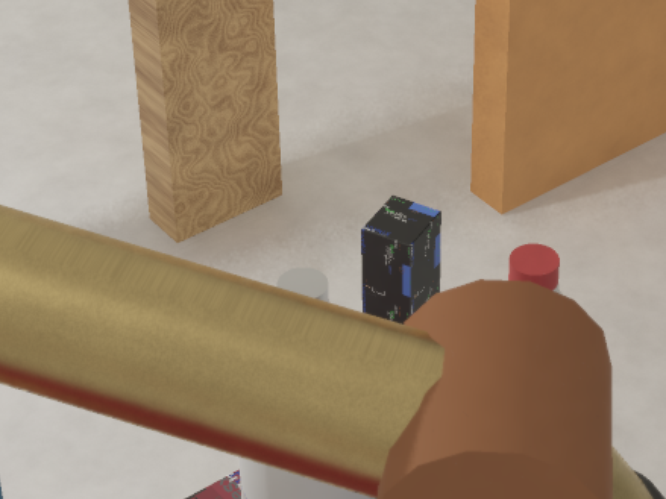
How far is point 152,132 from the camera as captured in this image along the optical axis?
272.7 centimetres

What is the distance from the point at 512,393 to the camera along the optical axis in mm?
673

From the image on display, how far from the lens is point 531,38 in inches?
105.62

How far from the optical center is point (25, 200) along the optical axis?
2.90 m

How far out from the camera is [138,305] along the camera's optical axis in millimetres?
700

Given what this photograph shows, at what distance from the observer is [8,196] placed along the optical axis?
2907mm

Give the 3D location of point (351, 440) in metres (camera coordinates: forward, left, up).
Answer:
(0.688, -0.006, -0.066)

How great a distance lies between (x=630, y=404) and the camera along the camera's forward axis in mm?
2539

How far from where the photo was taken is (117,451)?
2.50 metres

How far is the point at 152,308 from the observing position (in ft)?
2.29

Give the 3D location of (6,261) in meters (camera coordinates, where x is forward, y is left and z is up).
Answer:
(0.707, 0.114, -0.004)

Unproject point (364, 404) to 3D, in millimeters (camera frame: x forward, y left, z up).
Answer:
(686, -11, -53)
